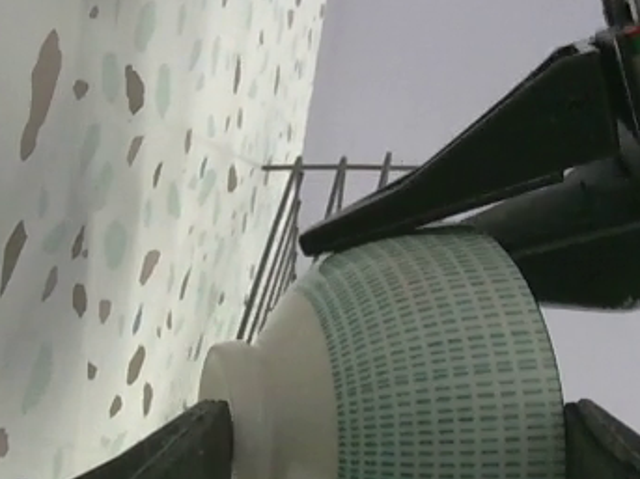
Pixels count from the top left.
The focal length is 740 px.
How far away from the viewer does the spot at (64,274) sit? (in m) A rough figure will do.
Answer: Somewhere near 0.21 m.
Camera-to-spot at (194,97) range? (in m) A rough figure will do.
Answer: Looks like 0.31 m.
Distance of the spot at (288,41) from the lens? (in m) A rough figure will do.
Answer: 0.49 m, roughly.
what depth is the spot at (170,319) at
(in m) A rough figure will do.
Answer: The spot at (170,319) sits about 0.33 m away.
